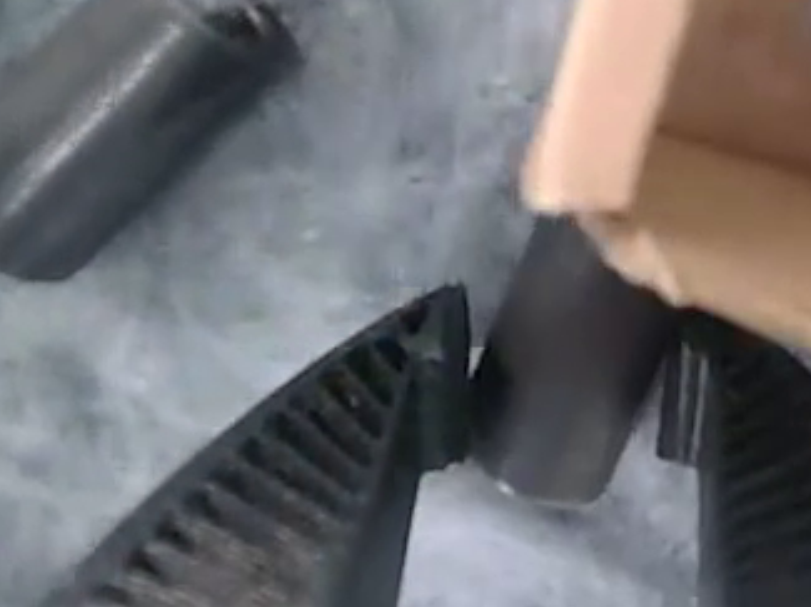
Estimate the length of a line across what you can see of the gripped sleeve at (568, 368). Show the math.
Actual span ≈ 1.9 cm
Edge pixels: (488, 334), (644, 401)
Span in pixels = √((644 − 488)² + (401 − 334)²) = 170 px
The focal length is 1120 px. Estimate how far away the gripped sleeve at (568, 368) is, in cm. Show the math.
Depth = focal length × actual span / span in pixels = 1120 × 1.9 / 170 = 12.5 cm
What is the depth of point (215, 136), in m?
0.13
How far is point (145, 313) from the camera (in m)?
0.14
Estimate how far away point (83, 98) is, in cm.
12.5
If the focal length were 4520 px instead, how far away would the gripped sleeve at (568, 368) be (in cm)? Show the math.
Depth = focal length × actual span / span in pixels = 4520 × 1.9 / 170 = 50.5 cm
